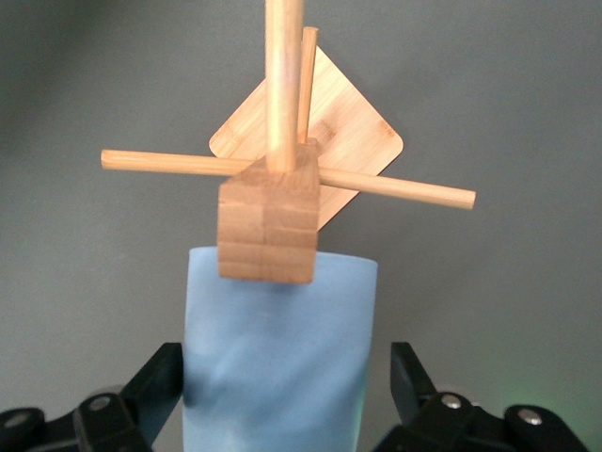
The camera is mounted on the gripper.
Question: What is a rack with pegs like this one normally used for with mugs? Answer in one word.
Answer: Hanging

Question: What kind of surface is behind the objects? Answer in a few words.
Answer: A plain grey surface

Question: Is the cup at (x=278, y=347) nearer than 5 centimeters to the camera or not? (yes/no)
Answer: no

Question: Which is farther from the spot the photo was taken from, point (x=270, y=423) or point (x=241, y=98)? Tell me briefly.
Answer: Point (x=241, y=98) is farther.

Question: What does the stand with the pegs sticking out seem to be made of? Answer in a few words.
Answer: Light-coloured wood

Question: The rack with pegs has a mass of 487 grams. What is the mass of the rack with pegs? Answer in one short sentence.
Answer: The rack has a mass of 487 grams.

